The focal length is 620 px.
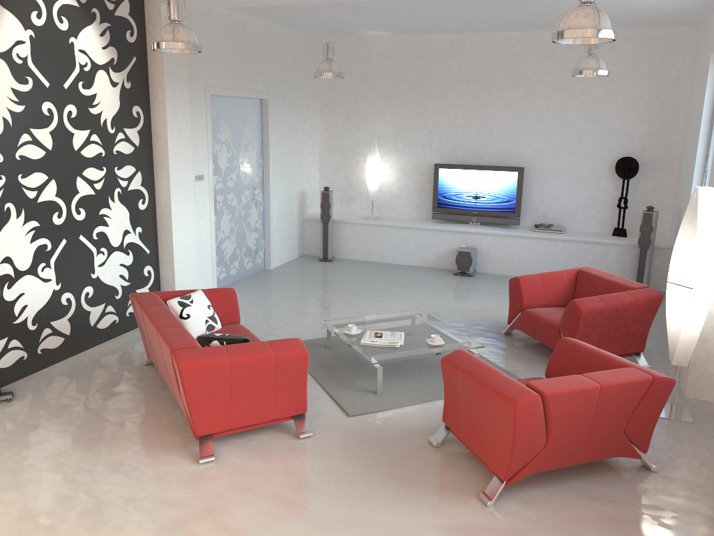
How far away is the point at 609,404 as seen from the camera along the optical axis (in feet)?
12.1

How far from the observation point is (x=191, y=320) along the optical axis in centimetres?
520

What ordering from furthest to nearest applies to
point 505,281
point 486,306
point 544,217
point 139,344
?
point 544,217 → point 505,281 → point 486,306 → point 139,344

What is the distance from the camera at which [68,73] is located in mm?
5434

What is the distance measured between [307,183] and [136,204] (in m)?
4.12

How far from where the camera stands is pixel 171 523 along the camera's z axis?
3.45 meters

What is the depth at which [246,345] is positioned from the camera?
13.8ft

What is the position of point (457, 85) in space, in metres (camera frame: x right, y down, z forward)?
(1.54, -2.79, 9.48)

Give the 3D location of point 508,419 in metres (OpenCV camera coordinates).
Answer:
(0.86, 0.86, 3.52)

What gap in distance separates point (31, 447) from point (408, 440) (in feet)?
8.50

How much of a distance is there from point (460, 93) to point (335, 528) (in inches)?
296

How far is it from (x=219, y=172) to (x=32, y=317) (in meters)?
3.27

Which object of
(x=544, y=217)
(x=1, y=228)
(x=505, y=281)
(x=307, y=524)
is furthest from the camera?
(x=544, y=217)

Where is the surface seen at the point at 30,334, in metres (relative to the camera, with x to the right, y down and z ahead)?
(-2.82, 0.57, 5.33)

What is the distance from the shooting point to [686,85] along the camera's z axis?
27.6ft

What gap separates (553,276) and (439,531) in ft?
11.9

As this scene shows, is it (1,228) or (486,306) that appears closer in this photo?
(1,228)

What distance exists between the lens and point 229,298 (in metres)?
5.63

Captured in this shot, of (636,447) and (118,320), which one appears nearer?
(636,447)

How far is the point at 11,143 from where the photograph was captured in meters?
4.97

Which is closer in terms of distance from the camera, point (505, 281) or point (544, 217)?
point (505, 281)

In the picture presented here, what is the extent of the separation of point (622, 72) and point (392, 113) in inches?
134

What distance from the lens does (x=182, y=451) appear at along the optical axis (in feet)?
13.7
